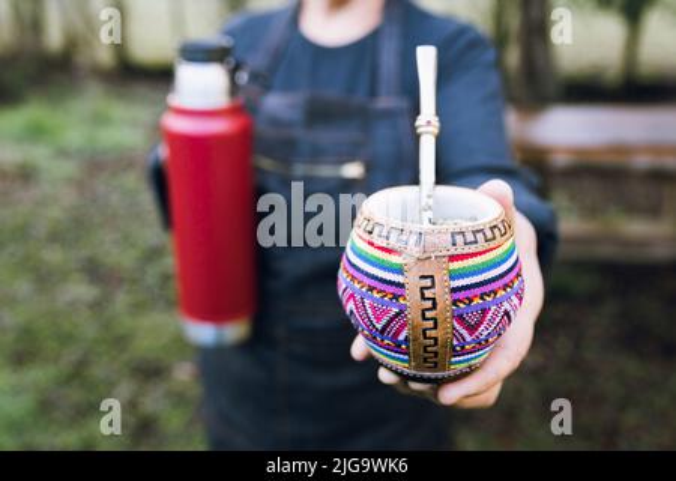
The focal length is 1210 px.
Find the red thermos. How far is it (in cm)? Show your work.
Location: (211, 197)
Opposite edges: (202, 44), (220, 344)
Size in pixels = √((220 − 202)² + (344 − 44)²) = 301 px
Real size ≈ 25.8 cm
Depth = focal length × real size / size in pixels = 1210 × 25.8 / 301 = 103.7 cm
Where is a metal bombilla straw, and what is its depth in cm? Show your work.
Location: (427, 128)
Opposite edges: (427, 45), (427, 224)
Size in pixels = 224 − 45 = 179 px
Real size ≈ 11.1 cm
Depth = focal length × real size / size in pixels = 1210 × 11.1 / 179 = 75.0 cm
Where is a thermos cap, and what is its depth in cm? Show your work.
Location: (203, 74)
Opposite edges: (194, 108), (212, 39)
Size in pixels = √((212 − 194)² + (108 − 39)²) = 71 px
Real size ≈ 5.9 cm
Depth = focal length × real size / size in pixels = 1210 × 5.9 / 71 = 100.5 cm
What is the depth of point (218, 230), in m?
1.05
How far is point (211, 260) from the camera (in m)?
1.06
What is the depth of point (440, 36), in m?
1.02
